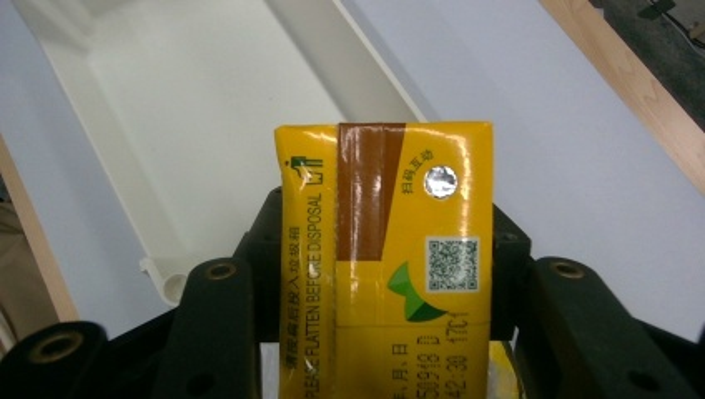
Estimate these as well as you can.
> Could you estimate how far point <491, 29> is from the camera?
~13.9 in
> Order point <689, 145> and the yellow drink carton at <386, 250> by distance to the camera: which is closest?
The yellow drink carton at <386, 250>
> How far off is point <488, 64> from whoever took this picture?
~13.5 in
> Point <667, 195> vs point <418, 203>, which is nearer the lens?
Point <418, 203>
